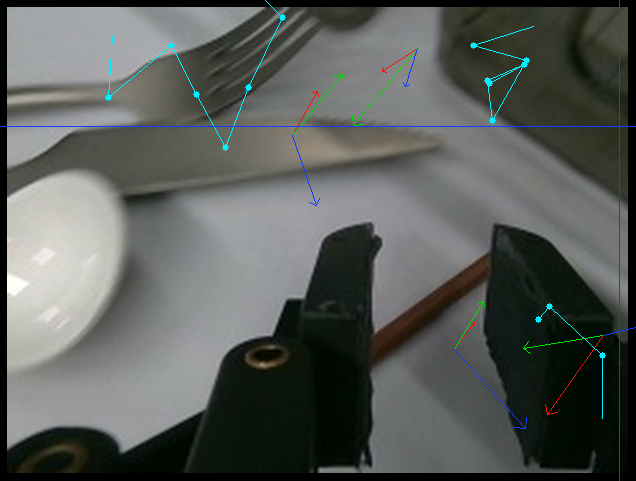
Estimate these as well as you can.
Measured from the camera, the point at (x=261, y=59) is 148 millimeters away.
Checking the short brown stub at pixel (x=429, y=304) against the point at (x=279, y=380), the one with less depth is the point at (x=279, y=380).
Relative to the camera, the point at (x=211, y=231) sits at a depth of 140 millimeters.
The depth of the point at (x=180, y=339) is 132 millimeters.
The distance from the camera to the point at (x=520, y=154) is 134 millimeters.
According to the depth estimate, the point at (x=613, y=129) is 108 millimeters from the camera.
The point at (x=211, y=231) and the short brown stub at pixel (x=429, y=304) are 57 millimeters apart.
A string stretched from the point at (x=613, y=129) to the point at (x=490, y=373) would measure 58 millimeters.
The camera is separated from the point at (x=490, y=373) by 118 millimeters.
